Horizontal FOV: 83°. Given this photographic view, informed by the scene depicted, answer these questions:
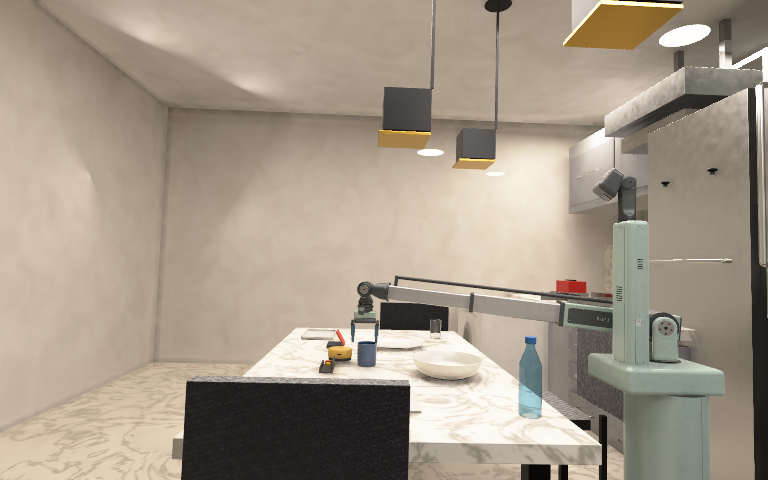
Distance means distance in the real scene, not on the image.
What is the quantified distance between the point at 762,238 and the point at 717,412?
93.4cm

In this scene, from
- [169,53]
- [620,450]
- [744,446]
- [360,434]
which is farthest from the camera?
[169,53]

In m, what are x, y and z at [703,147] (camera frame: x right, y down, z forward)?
(1.724, -0.499, 2.361)

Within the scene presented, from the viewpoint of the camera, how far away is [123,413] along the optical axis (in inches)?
132.44

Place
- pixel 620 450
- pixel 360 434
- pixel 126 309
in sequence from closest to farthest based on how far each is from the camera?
pixel 360 434 < pixel 620 450 < pixel 126 309

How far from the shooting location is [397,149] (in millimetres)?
5297

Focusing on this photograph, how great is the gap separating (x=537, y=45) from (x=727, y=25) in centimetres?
125.9

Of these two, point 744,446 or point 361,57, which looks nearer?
point 744,446

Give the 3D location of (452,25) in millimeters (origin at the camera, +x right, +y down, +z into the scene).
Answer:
(511, -1601, 3266)

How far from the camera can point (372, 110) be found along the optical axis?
5117 mm

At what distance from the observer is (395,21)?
3.24 meters

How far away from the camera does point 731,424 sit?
6.971ft

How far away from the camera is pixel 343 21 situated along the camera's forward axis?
10.685 feet

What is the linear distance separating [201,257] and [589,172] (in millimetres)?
4404

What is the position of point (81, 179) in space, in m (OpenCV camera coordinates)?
(-2.549, -0.510, 3.686)

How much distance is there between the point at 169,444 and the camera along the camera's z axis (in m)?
2.83

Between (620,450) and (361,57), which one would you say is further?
(361,57)

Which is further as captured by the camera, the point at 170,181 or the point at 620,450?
the point at 170,181

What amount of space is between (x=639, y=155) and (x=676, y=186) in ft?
4.45

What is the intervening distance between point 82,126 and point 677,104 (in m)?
4.58

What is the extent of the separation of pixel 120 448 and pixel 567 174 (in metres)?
5.15

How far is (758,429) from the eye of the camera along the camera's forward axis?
2.00 m

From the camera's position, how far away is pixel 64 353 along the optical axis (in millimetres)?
3547
